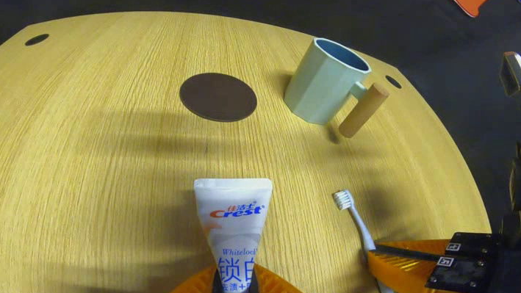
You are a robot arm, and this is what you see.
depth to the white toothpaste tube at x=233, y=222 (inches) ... 5
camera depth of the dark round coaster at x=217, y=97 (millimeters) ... 264
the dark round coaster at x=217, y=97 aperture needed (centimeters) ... 9
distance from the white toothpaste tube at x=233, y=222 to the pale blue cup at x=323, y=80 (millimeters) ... 203
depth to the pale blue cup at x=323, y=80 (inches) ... 9
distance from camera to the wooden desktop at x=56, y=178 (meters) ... 0.17
